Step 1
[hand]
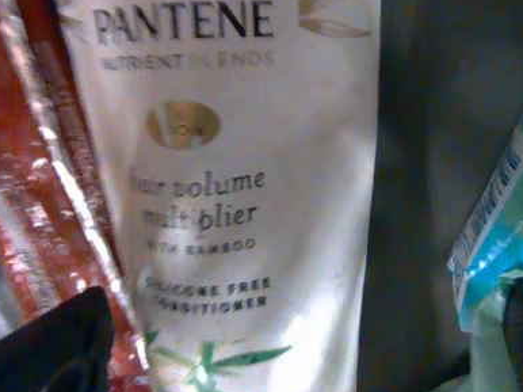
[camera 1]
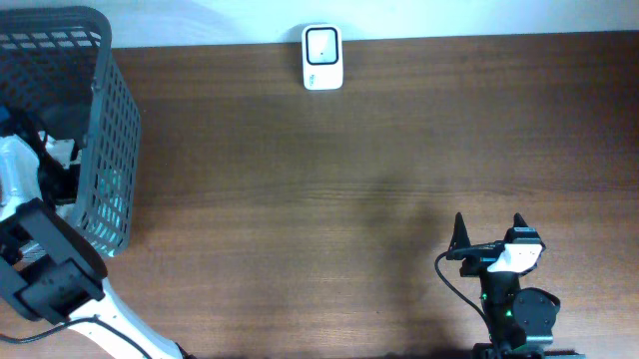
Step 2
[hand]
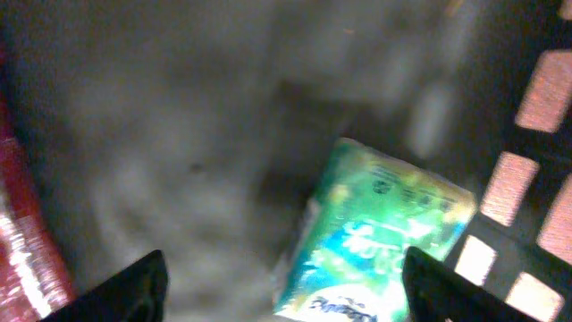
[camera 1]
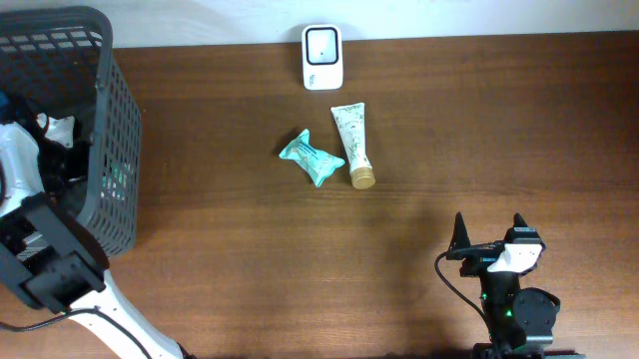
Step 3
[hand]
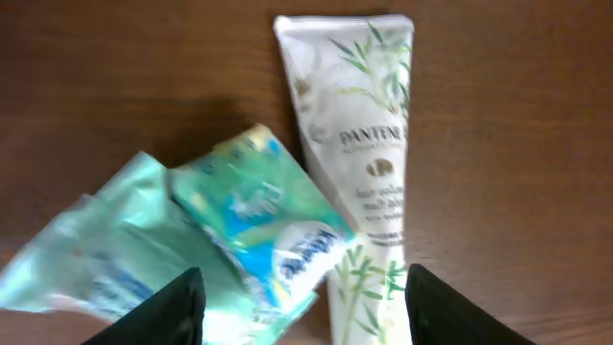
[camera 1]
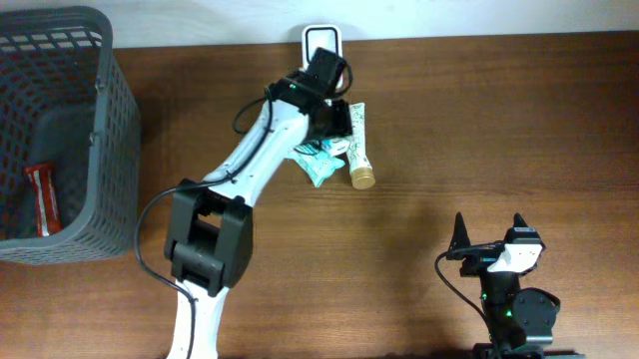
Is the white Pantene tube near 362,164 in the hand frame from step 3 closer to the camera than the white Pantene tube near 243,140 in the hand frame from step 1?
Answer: No
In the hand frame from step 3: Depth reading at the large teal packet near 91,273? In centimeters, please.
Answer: 11.8 centimetres
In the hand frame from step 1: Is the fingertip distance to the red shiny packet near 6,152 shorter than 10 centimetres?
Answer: Yes
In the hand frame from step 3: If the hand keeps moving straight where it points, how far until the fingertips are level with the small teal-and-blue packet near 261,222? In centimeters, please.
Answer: 3.5 centimetres
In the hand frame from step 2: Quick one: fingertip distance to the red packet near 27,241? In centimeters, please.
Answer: 9.7 centimetres
